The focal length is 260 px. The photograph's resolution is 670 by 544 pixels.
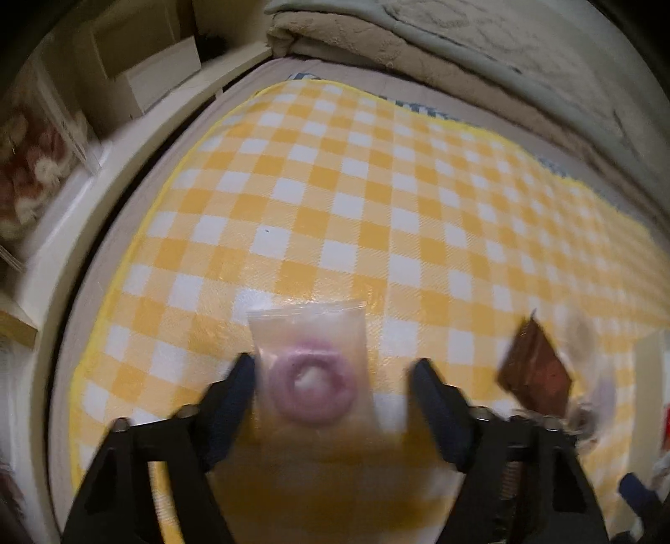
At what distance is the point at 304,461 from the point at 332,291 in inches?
3.32

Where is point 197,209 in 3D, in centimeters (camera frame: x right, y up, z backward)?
(-7.3, 4.5, -13.5)

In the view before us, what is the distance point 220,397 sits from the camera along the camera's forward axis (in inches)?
3.38

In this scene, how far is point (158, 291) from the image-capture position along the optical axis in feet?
0.384

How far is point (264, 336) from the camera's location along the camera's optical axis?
116mm

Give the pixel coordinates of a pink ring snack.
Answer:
(312, 389)

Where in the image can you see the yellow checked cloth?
[335,188]

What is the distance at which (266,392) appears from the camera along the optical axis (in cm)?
11.4

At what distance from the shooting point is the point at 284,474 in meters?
0.107

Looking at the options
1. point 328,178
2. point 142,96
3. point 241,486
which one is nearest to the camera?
point 241,486

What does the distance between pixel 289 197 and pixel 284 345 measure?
80 millimetres

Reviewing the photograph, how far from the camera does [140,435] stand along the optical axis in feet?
0.209

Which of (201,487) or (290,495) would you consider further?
(290,495)

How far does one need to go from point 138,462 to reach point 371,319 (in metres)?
0.112

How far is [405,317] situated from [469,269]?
0.166 ft

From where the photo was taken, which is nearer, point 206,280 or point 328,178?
point 206,280

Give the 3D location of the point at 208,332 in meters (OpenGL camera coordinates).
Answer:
(-0.053, -0.019, -0.112)

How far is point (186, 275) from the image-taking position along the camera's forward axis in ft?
0.396

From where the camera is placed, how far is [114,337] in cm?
10.6
